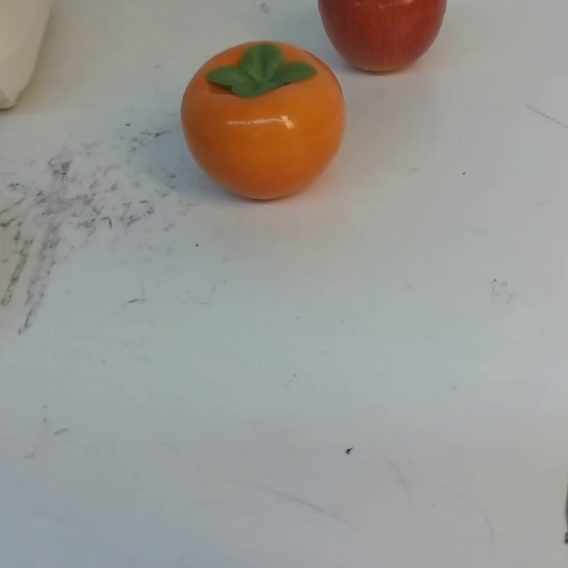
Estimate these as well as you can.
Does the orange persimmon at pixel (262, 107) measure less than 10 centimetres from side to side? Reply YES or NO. YES
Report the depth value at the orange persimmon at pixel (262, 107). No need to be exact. Around 0.33 metres.
